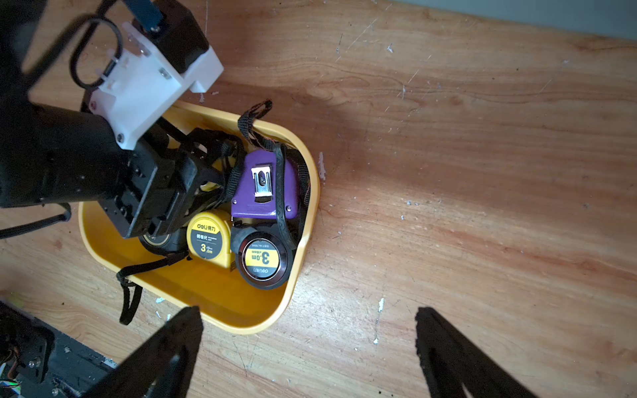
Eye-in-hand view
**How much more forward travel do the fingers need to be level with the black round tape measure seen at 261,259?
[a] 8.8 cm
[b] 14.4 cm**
a

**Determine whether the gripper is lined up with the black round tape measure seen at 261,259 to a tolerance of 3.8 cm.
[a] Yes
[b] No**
b

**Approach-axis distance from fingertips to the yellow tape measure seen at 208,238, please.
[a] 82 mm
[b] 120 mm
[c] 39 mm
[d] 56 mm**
b

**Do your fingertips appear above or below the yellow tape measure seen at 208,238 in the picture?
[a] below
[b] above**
a

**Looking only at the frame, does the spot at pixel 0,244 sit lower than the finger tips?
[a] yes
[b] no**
b

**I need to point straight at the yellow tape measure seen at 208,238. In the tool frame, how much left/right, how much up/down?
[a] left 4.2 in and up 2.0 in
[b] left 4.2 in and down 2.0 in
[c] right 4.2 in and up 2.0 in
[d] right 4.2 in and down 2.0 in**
b

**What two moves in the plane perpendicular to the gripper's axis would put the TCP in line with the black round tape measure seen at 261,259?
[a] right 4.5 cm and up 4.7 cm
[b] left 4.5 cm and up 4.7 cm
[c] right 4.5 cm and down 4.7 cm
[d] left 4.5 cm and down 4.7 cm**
d

